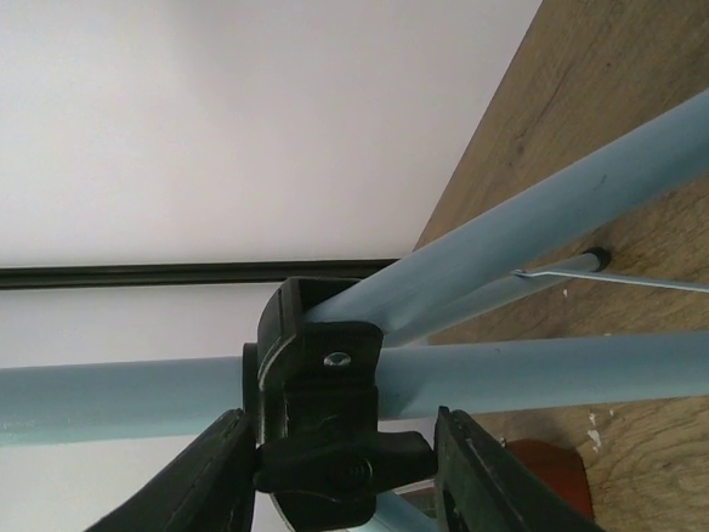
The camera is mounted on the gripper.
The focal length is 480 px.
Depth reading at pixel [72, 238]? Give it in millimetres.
714 millimetres
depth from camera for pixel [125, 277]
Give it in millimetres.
803 millimetres
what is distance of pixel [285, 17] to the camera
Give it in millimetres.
439 millimetres
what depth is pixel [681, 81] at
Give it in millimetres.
305 millimetres
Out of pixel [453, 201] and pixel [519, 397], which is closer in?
pixel [519, 397]
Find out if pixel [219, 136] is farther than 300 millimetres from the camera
yep
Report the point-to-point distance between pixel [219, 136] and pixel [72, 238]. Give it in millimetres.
332 millimetres
